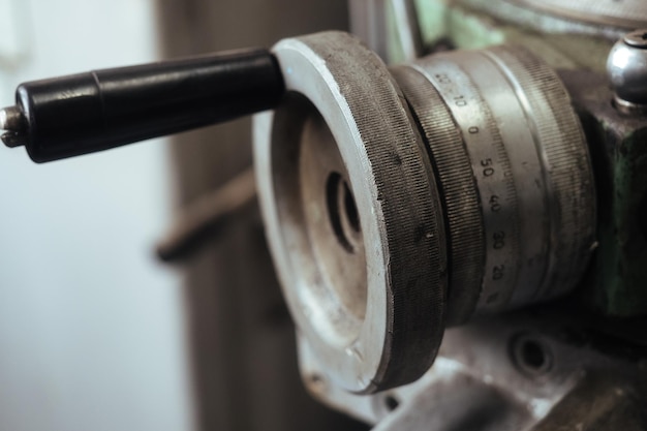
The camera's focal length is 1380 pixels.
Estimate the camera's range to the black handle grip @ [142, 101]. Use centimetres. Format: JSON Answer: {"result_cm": 41.6}
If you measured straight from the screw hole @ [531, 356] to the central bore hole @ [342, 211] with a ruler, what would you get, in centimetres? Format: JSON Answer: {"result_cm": 8.0}
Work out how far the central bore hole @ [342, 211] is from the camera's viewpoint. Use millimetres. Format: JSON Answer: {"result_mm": 460}
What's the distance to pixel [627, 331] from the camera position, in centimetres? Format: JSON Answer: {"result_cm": 44.7}
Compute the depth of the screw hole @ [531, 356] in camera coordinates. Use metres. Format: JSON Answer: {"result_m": 0.466}
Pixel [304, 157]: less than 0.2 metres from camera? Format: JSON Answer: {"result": false}
